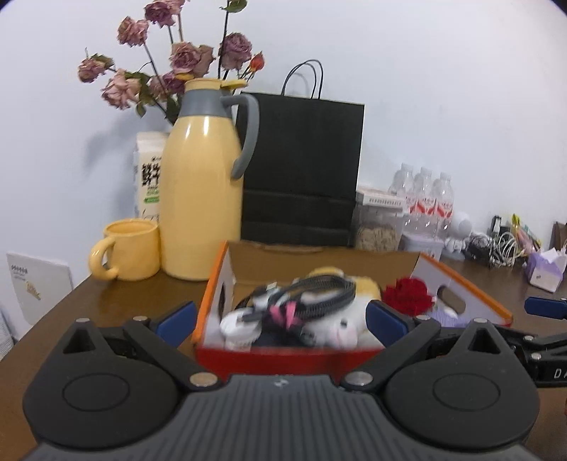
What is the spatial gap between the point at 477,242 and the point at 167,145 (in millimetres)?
814

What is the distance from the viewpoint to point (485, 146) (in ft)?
2.004

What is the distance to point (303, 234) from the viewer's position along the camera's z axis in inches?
21.26

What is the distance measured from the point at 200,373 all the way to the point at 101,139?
75.0 cm

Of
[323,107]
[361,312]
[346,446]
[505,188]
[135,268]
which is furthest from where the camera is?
[505,188]

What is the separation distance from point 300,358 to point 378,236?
0.419m

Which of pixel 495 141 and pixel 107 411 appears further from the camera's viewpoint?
pixel 495 141

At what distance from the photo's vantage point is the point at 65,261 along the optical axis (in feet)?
2.139

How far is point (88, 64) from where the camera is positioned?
0.339 meters

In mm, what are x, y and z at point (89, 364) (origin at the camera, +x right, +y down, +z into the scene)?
(-54, 36, 53)

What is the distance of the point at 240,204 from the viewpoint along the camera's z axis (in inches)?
16.58

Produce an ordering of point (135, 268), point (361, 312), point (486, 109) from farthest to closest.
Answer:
point (486, 109), point (135, 268), point (361, 312)

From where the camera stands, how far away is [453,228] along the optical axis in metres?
0.622

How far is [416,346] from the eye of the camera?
7.2cm

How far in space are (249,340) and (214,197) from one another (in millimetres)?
221

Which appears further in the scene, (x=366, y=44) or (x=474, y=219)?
(x=474, y=219)

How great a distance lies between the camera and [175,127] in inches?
14.02

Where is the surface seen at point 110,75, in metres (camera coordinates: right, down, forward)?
(-0.473, -0.443, 0.511)

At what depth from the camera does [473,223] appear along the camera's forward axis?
0.681m

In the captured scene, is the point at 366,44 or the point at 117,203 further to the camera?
the point at 117,203

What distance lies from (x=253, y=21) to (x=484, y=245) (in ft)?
2.893

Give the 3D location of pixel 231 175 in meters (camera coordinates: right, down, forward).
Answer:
(-0.073, -0.090, 0.373)

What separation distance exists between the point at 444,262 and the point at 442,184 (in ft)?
0.686
